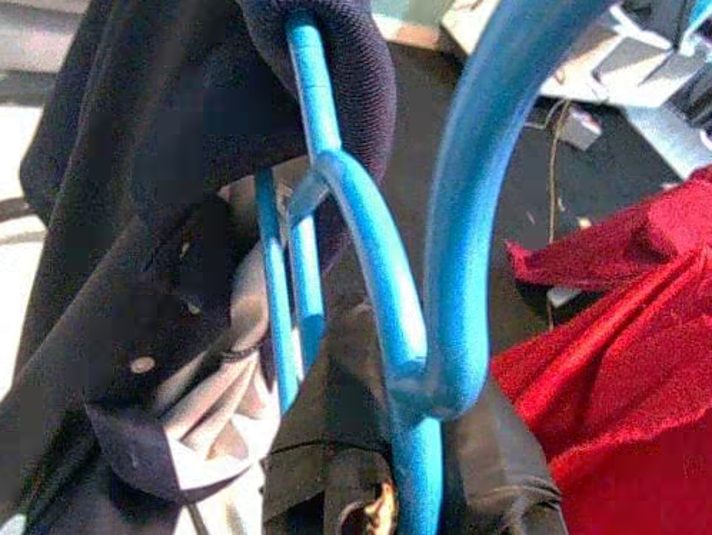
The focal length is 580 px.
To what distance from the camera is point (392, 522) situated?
2.46 inches

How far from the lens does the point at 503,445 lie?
0.06m

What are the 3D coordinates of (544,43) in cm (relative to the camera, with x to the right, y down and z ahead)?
(1.8, -2.1, 5.4)

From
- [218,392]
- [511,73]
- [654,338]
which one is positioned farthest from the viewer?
[654,338]

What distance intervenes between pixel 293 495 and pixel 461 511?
0.02 meters

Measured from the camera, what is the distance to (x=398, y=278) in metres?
0.07

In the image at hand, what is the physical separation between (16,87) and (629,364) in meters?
1.04

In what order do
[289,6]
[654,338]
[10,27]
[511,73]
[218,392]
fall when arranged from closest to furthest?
1. [511,73]
2. [289,6]
3. [218,392]
4. [654,338]
5. [10,27]

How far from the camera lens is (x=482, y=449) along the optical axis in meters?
0.06

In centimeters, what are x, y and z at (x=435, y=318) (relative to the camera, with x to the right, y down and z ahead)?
(0.8, 0.5, 5.7)

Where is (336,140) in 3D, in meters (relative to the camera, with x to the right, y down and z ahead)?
(-0.003, -0.022, 0.099)

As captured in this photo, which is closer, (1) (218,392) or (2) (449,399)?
(2) (449,399)

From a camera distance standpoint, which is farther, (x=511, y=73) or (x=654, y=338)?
(x=654, y=338)

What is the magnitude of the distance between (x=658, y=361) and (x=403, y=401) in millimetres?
312

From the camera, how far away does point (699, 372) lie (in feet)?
0.97

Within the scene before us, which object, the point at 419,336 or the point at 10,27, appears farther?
the point at 10,27

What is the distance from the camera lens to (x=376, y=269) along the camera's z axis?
0.224ft

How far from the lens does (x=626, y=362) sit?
343mm

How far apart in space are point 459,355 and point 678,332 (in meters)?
0.32

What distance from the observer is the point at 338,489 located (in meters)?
0.06

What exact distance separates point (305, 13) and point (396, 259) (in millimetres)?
62

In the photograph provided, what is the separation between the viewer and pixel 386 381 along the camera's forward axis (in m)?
0.07
